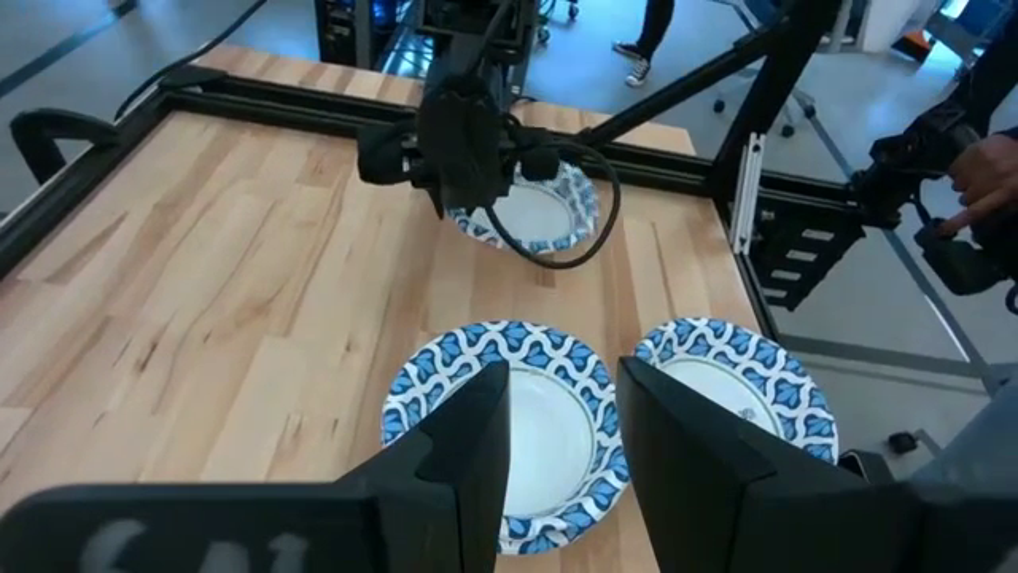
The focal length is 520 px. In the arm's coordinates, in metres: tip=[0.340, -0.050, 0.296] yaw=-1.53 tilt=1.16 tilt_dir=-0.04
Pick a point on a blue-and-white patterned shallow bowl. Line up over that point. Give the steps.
Blue-and-white patterned shallow bowl: at (708, 341)
Going straight down, the gripper lands: below the image
Error right in the image ≈ 0.230 m
Error up in the image ≈ 0.262 m
Image right, in the arm's axes = (cos(yaw), sin(yaw)) = (cos(-1.53), sin(-1.53)) = (0.041, -0.999)
Image up, in the arm's axes = (-sin(yaw), cos(yaw)) = (0.999, 0.041)
Move = error right × image right + error up × image up = 0.230 × (0.041, -0.999) + 0.262 × (0.999, 0.041) = (0.271, -0.219) m
Target = tip + move = (0.340, -0.050) + (0.271, -0.219) = (0.611, -0.269) m
Length of the move = √(0.271² + (-0.219)²) = 0.348 m
Lined up already (within 0.02 m)? 0.348 ≥ 0.02, so no
